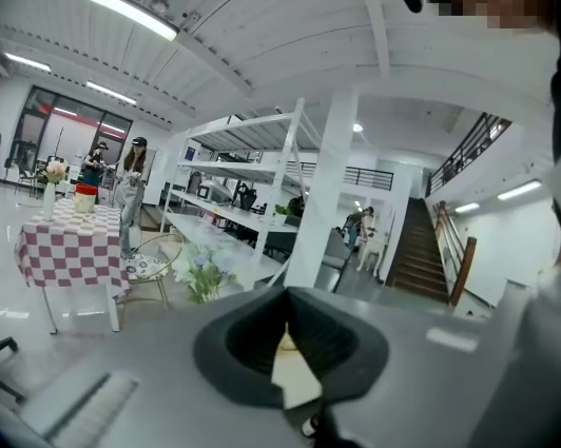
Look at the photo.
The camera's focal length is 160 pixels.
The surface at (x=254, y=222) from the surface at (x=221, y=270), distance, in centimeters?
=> About 69.7 centimeters
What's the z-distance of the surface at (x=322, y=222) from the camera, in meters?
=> About 1.342 meters
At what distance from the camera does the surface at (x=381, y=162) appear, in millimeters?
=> About 5571 millimeters
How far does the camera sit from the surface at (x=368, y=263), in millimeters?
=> About 3278 millimeters
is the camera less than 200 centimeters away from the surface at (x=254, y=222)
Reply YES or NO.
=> YES
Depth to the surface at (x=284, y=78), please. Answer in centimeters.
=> About 159.4 centimeters
